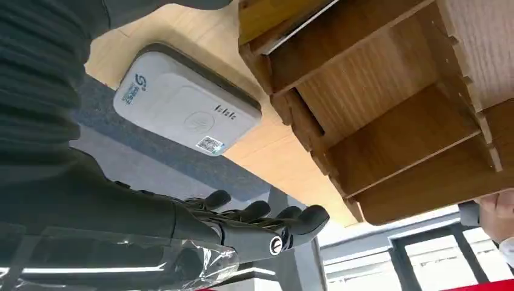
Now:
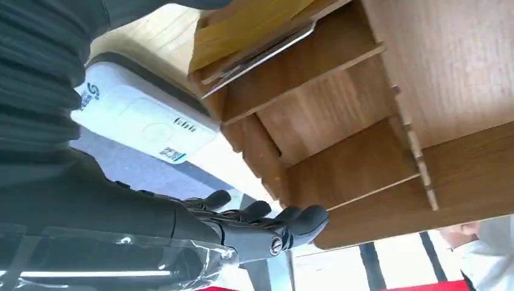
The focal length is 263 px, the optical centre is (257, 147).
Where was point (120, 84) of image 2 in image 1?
[166, 73]
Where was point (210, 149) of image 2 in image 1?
[245, 141]
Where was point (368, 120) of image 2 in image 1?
[413, 87]
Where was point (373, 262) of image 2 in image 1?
[407, 268]
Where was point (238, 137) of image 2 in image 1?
[287, 110]
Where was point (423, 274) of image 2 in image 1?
[462, 277]
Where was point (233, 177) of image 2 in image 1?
[267, 171]
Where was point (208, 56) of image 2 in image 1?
[257, 27]
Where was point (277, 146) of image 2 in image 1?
[320, 125]
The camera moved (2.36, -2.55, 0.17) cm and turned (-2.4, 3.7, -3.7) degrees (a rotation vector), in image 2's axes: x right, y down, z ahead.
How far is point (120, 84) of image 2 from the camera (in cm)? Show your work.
Match in image 1: (166, 73)
Lens distortion: small
With the camera's turn undone = (166, 73) rotated by (2.4, -3.7, 3.7) degrees = (151, 52)
Parallax in y = 52 - 84 = -32 px
Pixels from centre = 52 - 147 = -95 px
Depth = (focal length * move down - pixels from centre * move ahead) / parallax = (263 * (-2.55) - (-95) * 0.17) / (-32) = (-670.65 - (-16.15)) / (-32) = -654.5 / (-32) = 20.5 cm
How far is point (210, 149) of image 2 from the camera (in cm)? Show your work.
Match in image 1: (245, 141)
Lens distortion: small
With the camera's turn undone = (245, 141) rotated by (2.4, -3.7, 3.7) degrees = (229, 129)
Parallax in y = 129 - 149 = -20 px
Pixels from centre = 129 - 147 = -18 px
Depth = (focal length * move down - pixels from centre * move ahead) / parallax = (263 * (-2.55) - (-18) * 0.17) / (-20) = (-670.65 - (-3.06)) / (-20) = -667.59 / (-20) = 33.4 cm
